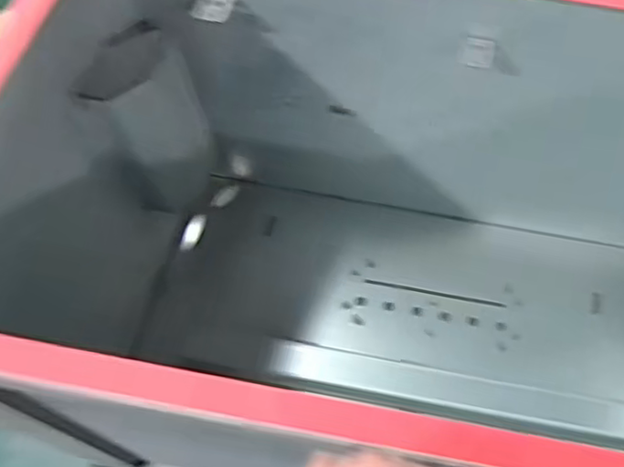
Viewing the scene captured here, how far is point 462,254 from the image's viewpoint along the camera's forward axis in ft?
2.119

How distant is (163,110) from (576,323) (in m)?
0.414

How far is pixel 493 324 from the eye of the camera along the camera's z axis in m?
0.608

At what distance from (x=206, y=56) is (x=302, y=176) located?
0.608 feet

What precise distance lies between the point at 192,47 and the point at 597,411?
0.472 metres

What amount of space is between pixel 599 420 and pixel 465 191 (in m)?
0.245

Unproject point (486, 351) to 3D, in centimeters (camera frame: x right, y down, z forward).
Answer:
(16.6, 11.3, 59.7)

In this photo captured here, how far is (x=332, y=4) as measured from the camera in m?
0.484

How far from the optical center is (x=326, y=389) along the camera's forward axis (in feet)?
1.892

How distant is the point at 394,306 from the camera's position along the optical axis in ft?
2.060

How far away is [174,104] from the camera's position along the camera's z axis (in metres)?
0.527

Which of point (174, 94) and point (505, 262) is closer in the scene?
point (174, 94)

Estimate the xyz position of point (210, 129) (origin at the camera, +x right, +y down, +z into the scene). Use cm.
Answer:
(-8.5, -9.2, 60.4)

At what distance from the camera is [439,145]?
1.848ft

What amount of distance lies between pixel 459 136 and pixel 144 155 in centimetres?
25.2

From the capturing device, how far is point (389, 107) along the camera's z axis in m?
0.547

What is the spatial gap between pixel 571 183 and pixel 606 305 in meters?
0.150

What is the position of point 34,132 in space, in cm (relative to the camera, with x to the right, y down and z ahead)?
(-17.3, -6.4, 45.7)

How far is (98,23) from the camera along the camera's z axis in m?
0.496
